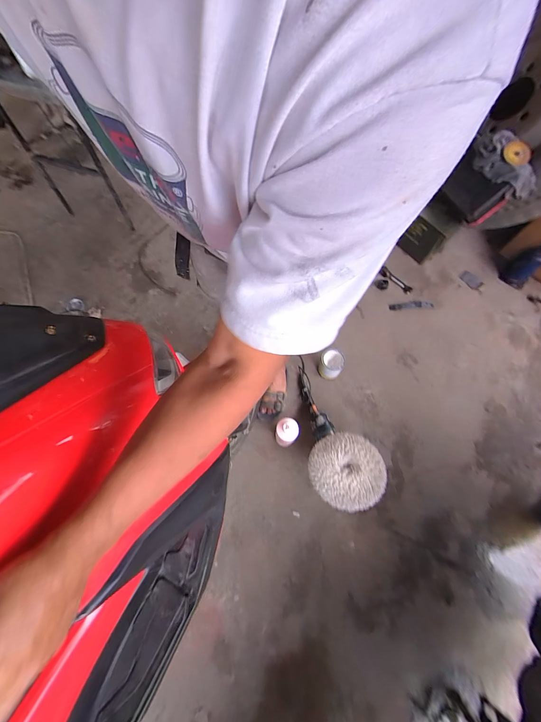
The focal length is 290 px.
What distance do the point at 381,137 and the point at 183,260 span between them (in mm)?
526

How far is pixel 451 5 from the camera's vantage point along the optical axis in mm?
101

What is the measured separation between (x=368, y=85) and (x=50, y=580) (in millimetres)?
394

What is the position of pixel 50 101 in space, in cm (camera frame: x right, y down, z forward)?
(-88.9, -104.6, 115.5)

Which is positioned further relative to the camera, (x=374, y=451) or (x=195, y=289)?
(x=195, y=289)

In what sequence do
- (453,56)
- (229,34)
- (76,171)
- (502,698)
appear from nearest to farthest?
(453,56), (229,34), (502,698), (76,171)

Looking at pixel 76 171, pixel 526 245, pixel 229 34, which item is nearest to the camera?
pixel 229 34

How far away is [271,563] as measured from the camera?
1.063 meters

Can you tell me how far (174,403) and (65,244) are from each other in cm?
176.8

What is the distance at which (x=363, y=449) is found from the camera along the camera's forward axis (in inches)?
40.05

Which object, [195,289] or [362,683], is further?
[195,289]

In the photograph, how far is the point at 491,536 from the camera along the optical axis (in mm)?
1165

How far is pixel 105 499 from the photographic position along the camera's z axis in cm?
26.5

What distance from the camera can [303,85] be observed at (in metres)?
0.122

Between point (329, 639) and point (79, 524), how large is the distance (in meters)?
1.142

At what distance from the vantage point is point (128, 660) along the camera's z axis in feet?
2.351

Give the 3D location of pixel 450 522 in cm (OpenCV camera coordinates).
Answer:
(69.6, 62.5, 110.5)

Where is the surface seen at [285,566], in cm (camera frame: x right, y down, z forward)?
(5.5, 76.3, 106.1)

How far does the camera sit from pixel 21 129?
4.220ft

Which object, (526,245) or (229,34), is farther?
(526,245)

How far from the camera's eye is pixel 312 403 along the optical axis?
1.215 m

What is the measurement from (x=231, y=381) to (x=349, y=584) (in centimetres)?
114.3

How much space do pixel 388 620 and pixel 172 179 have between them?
1.382 metres
